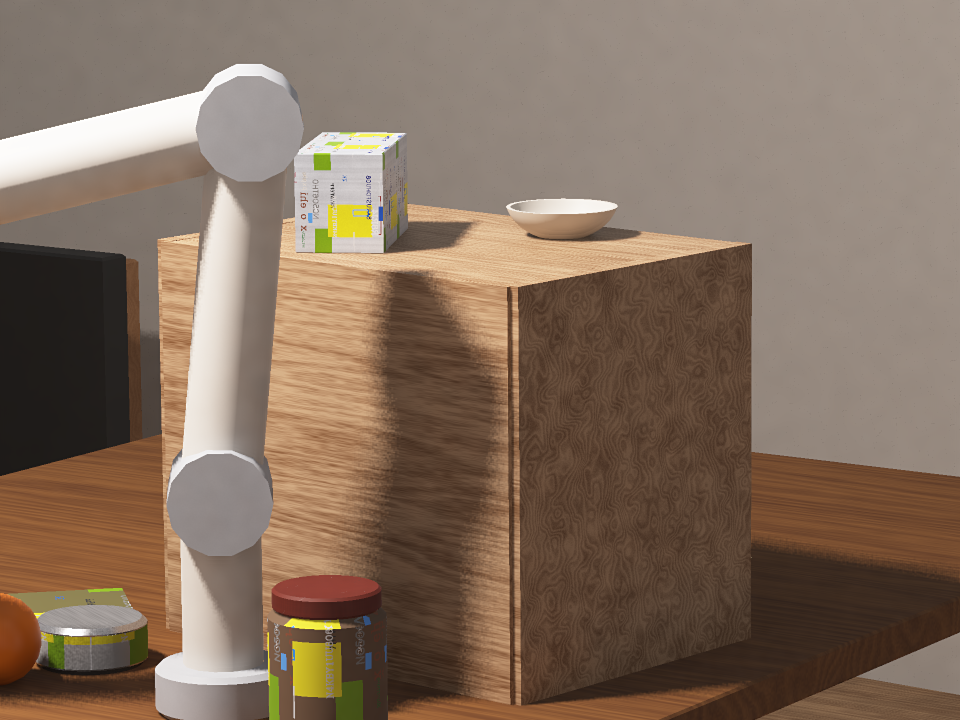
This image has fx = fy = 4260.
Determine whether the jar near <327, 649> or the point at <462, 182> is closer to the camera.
The jar near <327, 649>
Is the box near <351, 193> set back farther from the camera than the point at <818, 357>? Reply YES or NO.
NO
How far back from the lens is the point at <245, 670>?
301 cm
